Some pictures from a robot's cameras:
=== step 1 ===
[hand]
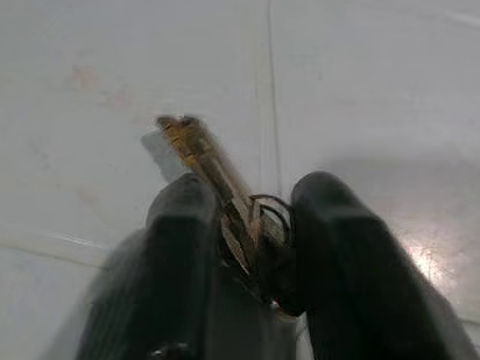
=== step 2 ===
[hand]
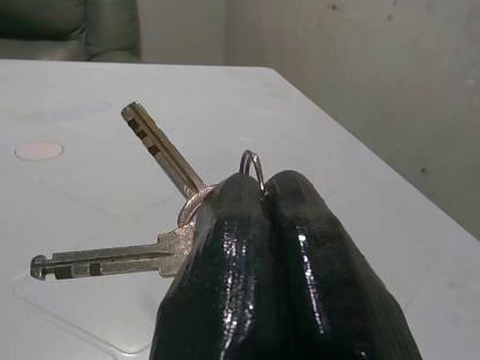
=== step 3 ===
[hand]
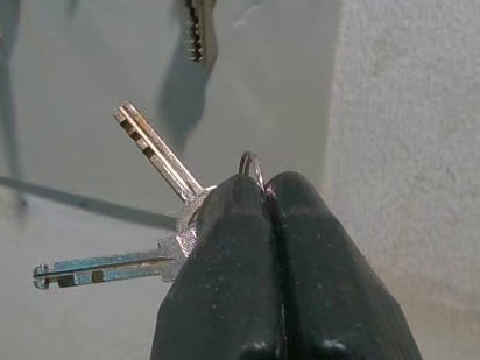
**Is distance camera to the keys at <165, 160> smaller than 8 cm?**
No

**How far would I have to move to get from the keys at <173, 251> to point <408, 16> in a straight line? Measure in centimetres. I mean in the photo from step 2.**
78.7 cm

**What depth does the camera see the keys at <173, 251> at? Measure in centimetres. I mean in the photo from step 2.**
10.4 cm

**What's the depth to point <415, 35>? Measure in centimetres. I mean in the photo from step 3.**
19.4 cm

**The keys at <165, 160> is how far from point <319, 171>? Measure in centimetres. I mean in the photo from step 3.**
12.6 cm

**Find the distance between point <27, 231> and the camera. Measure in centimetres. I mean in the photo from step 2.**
36.3 cm

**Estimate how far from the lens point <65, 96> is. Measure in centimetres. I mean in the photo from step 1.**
12.2 cm

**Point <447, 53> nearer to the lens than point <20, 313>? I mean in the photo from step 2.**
No

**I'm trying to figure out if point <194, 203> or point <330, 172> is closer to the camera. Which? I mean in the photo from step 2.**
Point <194, 203>

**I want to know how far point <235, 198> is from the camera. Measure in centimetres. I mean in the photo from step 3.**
8.3 cm

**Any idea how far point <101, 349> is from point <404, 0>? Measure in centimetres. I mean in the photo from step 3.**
30.3 cm

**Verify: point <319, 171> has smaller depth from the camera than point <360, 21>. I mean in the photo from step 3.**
No

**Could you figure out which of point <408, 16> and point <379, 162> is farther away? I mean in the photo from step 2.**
Point <408, 16>

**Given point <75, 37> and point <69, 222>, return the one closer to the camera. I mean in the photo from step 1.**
Point <69, 222>

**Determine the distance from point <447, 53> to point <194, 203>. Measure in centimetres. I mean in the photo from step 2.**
68.9 cm

